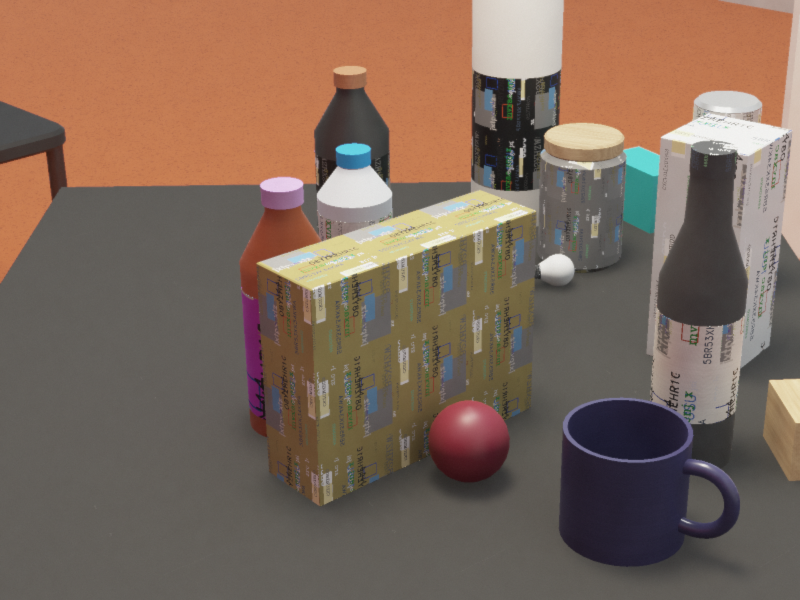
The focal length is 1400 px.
Q1. Of the jar at column 582, row 195 and the bottle at column 703, row 308, is the latter farther from the camera? Answer yes or no.
A1. no

Q2. what depth is the bulb at column 555, row 270 at
In meters, please. Tell me briefly.
A2. The depth of the bulb at column 555, row 270 is 1.27 meters.

Q3. Given 0.4 meters, is the ball at column 468, row 441 nearer the camera than that? Answer yes or no.
A3. no

